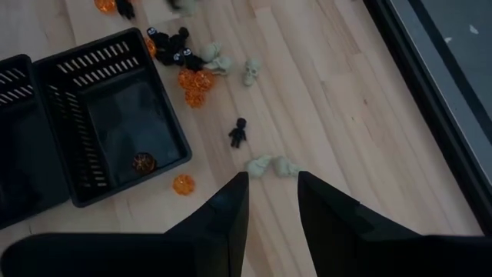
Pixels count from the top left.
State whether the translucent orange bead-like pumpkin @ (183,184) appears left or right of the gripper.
left
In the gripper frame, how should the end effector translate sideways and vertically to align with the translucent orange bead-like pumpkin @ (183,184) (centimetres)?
left by 8.1 centimetres, then down by 8.5 centimetres
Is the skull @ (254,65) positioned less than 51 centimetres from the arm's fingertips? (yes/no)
yes
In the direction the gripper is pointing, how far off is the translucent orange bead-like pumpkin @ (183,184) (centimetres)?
14.2 centimetres
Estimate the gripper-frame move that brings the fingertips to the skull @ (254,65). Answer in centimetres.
left by 0.4 centimetres, then up by 3.4 centimetres, then forward by 22.0 centimetres
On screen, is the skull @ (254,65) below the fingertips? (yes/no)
no
